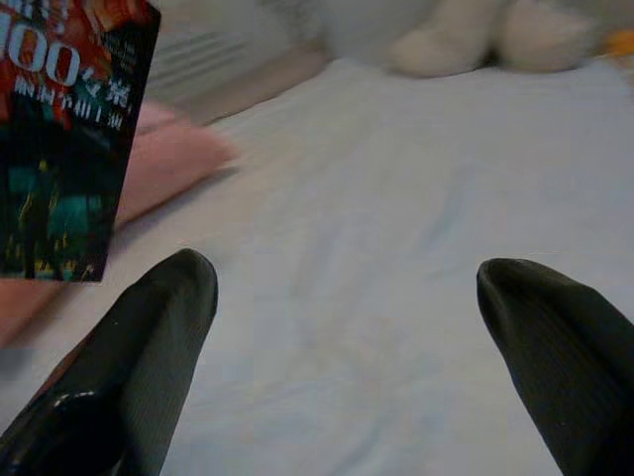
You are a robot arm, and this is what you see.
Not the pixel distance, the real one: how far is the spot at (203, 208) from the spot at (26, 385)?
25.5 cm
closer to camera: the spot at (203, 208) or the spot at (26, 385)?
The spot at (26, 385)
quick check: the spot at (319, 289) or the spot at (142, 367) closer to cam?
The spot at (142, 367)
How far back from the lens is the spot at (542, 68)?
89.0 cm
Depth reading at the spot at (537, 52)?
87.8 cm
